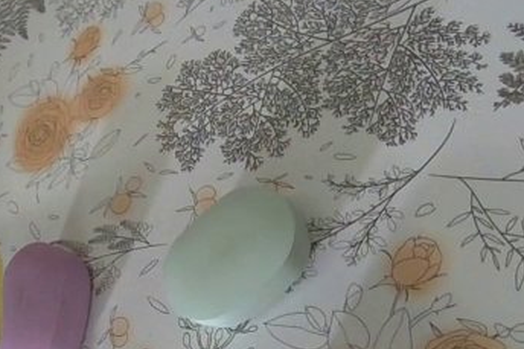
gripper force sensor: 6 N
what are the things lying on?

a white floral-patterned surface

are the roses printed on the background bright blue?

no, the printed roses are a soft orange.

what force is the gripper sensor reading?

the gripper force sensor reads 6 N.

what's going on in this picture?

a pale green rounded object and a purple one, partly out of frame, are resting on a white surface printed with flowers and leaves.

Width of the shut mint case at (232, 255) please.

I'd put it at 59 millimeters.

